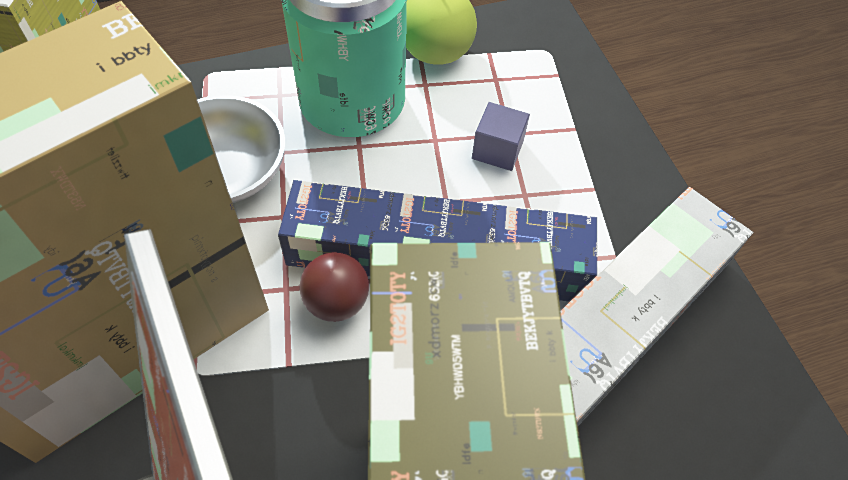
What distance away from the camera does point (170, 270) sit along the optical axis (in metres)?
0.357

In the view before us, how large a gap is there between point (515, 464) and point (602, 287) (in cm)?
23.2

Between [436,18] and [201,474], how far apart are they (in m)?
0.416

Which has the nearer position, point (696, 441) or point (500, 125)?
point (696, 441)

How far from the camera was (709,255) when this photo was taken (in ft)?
1.443

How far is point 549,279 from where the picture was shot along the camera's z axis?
244mm

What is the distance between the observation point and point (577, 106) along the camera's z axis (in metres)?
0.558

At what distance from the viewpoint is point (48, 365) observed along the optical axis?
1.134 ft

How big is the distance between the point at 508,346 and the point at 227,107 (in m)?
0.360

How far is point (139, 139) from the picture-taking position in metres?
0.284

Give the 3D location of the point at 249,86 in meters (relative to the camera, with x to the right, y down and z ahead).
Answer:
(-0.137, -0.120, 0.556)

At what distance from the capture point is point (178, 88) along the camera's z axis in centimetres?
27.9

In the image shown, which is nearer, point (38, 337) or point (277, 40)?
point (38, 337)

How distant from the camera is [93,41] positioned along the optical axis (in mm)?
290

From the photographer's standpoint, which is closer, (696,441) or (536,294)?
(536,294)

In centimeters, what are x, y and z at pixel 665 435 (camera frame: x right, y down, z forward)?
(14.3, 11.6, 42.1)

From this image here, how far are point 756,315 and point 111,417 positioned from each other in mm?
408
